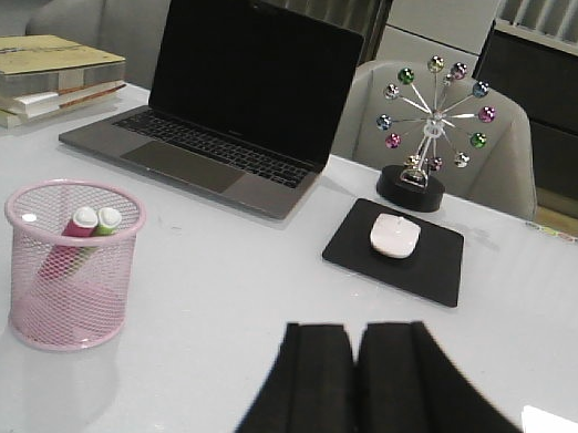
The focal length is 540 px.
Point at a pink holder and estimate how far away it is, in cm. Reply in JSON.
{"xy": [68, 279], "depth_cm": 37.2}
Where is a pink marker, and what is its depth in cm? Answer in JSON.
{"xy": [85, 218], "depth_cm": 34.8}
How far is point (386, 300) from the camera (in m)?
0.581
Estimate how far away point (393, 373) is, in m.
0.094
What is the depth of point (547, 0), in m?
3.602
